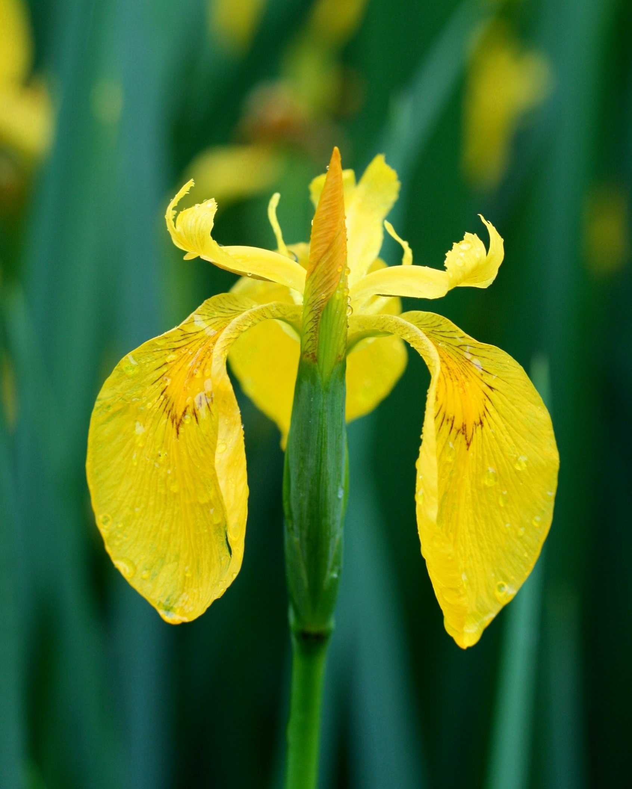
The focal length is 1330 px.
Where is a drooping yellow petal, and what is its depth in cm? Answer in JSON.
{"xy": [477, 470], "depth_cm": 22.7}
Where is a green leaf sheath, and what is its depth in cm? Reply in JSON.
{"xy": [314, 496], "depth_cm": 22.7}
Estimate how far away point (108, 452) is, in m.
0.23
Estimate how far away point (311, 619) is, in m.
0.23
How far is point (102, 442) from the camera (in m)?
0.22
